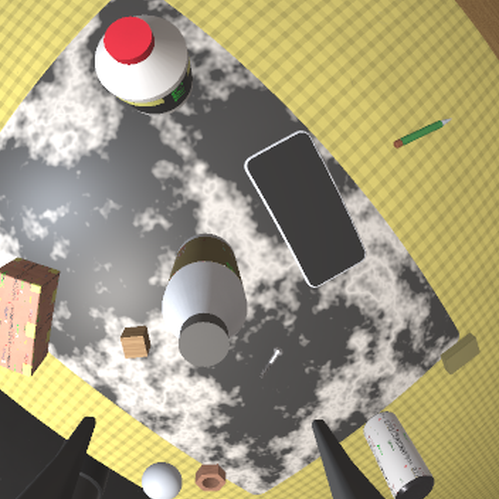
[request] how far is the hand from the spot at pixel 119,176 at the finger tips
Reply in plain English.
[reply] 28.2 centimetres away.
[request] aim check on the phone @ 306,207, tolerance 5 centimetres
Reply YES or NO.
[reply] NO
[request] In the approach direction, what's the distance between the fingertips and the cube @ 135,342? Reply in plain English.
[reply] Approximately 22.9 centimetres.
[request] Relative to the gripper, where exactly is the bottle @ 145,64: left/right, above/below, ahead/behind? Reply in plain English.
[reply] Move the gripper 3.9 centimetres left, 16.2 centimetres up and 13.4 centimetres forward.
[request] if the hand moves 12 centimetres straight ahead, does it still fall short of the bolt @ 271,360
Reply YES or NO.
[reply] YES
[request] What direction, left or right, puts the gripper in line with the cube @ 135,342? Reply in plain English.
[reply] Easy: left.
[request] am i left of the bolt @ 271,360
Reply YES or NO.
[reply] YES
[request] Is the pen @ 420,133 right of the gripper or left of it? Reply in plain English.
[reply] Right, I think.
